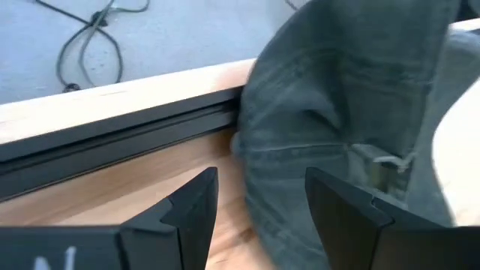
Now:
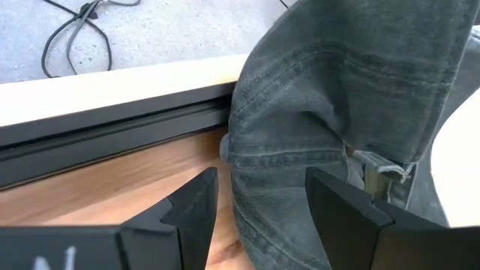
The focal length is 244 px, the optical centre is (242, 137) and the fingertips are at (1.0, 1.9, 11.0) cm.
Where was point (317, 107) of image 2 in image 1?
[318, 106]
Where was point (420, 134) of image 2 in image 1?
[412, 128]
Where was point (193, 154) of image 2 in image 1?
[207, 151]
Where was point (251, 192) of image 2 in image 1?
[261, 183]
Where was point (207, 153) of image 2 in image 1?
[220, 150]
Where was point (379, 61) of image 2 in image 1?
[371, 63]
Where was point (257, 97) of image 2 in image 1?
[263, 99]
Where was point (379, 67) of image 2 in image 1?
[372, 68]
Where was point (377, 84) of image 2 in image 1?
[371, 84]
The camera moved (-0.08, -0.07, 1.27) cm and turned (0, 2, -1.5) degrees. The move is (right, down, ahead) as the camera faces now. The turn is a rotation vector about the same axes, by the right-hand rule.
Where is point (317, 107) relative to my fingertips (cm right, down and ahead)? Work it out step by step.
In image 1: (318, 106)
Lens distortion: small
Without the rotation = (318, 106) rotated by (0, -2, 1.5) degrees = (310, 108)
Disparity in x = 310 − 317 = -7 px, too small to triangulate
Estimated depth ≈ 12.8 cm
Right of the camera = (x − centre x) × depth / focal length = (317 − 242) × 12.8 / 244 = 3.9 cm
Down from the camera = (y − centre y) × depth / focal length = (107 − 137) × 12.8 / 244 = -1.6 cm
Offset = (right, down, depth) − fingertips = (3.9, -1.6, 12.8) − (1.0, 1.9, 11.0) = (2.9, -3.5, 1.8) cm
Would the fingertips close on that exact spot? no
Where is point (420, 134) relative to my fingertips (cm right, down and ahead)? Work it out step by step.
In image 1: (412, 128)
Lens distortion: small
Without the rotation = (412, 128) rotated by (0, -2, 1.5) degrees = (400, 132)
Disparity in x = 400 − 420 = -20 px
Pixels from centre = 400 − 242 = 158 px
Depth = (focal length × move right − pixels from centre × move ahead) / disparity = (244 × (-0.08) − 158 × 1.27) / (-20) = (-19.52 − 200.66) / (-20) = -220.18 / (-20) = 11.0 cm
Right of the camera ≈ 8.2 cm
Down from the camera ≈ -0.1 cm
Offset = (right, down, depth) − fingertips = (8.2, -0.1, 11.0) − (1.0, 1.9, 11.0) = (7.2, -2.0, 0.0) cm
Would the fingertips close on that exact spot? no
